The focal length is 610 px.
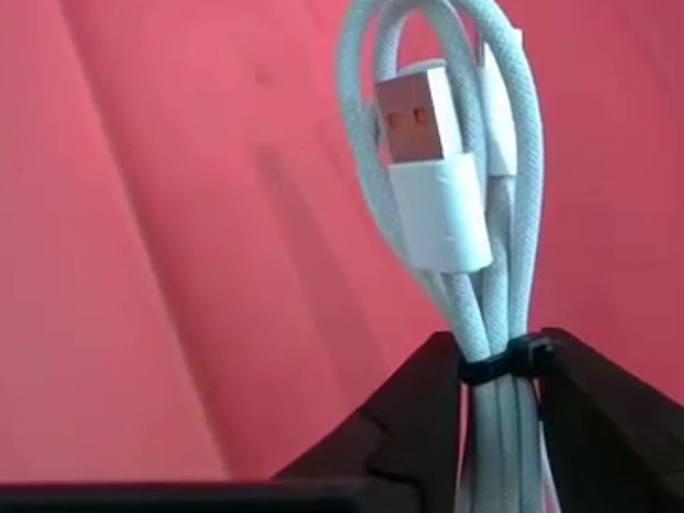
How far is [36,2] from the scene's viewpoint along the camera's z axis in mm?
174

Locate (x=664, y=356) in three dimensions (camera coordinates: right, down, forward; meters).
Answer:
(0.077, 0.024, 0.136)

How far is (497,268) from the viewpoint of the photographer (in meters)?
0.094

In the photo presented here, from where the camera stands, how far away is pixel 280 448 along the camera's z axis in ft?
0.493

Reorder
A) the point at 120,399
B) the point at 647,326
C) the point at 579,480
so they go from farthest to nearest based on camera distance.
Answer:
the point at 120,399
the point at 647,326
the point at 579,480

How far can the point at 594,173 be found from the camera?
0.144m

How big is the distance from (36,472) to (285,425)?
2.38 inches

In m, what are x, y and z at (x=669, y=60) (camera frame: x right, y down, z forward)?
(0.084, -0.050, 0.144)

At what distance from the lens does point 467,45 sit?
9.2 centimetres

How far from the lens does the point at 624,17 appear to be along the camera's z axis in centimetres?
14.7

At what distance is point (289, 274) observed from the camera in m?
0.156

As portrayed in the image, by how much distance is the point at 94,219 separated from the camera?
165 mm

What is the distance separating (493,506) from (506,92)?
0.210ft

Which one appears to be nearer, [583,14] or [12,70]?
[583,14]

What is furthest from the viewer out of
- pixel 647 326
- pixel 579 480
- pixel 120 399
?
pixel 120 399

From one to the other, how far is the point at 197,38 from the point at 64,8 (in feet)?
0.120

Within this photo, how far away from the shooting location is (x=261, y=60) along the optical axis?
163 millimetres

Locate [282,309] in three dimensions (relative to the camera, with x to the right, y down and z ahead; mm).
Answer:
(-14, 13, 155)

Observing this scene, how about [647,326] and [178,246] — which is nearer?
[647,326]

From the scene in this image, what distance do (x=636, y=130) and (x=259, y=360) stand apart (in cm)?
11.0

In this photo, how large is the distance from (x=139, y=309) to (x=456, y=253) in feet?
0.317

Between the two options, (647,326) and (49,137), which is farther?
(49,137)

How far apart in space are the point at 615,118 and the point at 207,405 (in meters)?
0.124
